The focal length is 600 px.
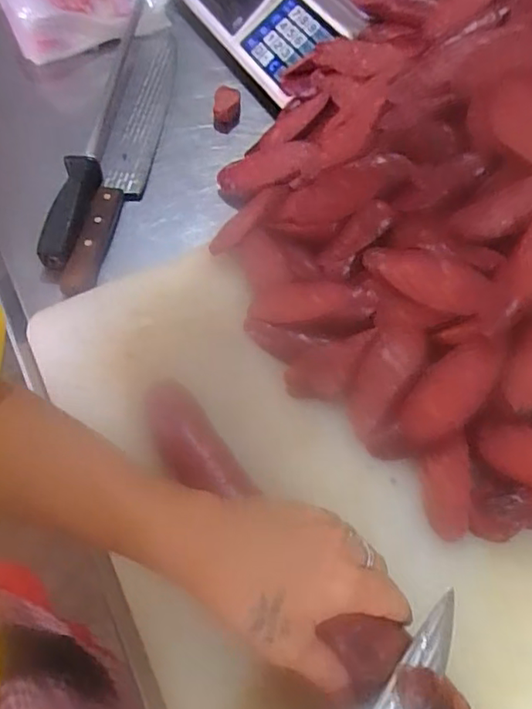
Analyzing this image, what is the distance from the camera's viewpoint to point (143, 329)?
0.482 meters

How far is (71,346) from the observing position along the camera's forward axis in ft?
1.582

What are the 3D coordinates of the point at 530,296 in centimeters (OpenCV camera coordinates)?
(17.2, -3.8, 40.2)

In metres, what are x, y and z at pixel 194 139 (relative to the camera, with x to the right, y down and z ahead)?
(-0.077, -0.233, 0.638)

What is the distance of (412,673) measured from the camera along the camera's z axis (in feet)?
1.035

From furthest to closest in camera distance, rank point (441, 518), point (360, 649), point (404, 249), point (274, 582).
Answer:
point (404, 249) > point (441, 518) > point (360, 649) > point (274, 582)

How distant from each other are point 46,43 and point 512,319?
620 millimetres

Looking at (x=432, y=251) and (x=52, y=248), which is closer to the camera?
(x=432, y=251)

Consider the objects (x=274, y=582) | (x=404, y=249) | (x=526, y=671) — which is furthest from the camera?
(x=404, y=249)

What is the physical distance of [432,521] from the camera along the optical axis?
40.5cm

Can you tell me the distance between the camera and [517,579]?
384 mm

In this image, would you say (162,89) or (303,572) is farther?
(162,89)

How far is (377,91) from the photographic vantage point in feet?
1.719

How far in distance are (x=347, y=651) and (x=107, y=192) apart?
447 millimetres

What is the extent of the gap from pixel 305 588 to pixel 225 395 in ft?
0.587

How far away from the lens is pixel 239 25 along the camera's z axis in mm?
672

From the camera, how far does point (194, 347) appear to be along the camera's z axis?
1.548ft

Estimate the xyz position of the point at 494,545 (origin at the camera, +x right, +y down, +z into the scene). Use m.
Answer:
(0.145, 0.121, 0.394)

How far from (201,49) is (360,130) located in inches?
11.22

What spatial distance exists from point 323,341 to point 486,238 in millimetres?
134

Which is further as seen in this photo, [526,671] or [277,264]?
[277,264]

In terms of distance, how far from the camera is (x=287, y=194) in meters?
0.550

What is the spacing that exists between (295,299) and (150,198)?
0.708 feet
